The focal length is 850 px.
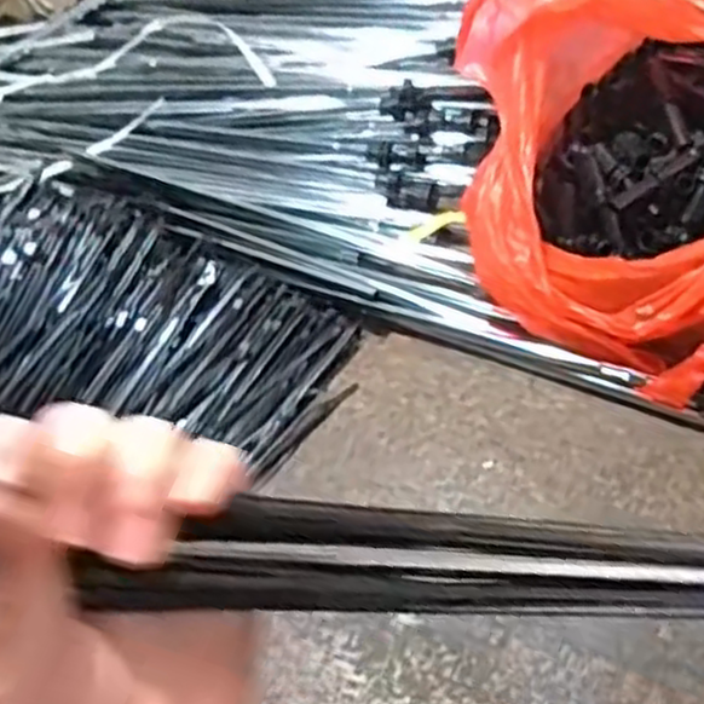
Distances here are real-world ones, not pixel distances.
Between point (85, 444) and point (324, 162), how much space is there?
1.510 ft

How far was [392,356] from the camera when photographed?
0.590 m

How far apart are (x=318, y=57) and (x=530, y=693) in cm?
53.7

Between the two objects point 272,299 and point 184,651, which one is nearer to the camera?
point 184,651

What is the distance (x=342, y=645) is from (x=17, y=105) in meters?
0.496

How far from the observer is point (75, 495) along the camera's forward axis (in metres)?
0.232

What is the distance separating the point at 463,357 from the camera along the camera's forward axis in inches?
22.79

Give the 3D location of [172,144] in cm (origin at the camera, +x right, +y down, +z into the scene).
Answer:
(-13.4, -16.2, 70.2)

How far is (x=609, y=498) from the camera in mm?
495

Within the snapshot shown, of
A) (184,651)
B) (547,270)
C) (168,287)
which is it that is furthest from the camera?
(168,287)

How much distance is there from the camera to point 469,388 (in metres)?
0.562

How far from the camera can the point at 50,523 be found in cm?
22.8

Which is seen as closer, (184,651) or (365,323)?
(184,651)

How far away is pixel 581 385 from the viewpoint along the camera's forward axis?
544 mm

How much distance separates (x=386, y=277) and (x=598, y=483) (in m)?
0.215

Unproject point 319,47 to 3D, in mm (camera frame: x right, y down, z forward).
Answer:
(-22, -259, 745)

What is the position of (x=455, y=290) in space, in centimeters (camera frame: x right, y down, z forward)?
(7.7, -4.4, 60.6)

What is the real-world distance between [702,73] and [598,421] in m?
0.254

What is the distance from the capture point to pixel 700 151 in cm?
53.6

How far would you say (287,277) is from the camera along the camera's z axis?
1.992ft

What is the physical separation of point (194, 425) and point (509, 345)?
21.2 centimetres

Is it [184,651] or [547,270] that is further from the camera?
[547,270]

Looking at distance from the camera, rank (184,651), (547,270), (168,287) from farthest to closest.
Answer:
(168,287), (547,270), (184,651)
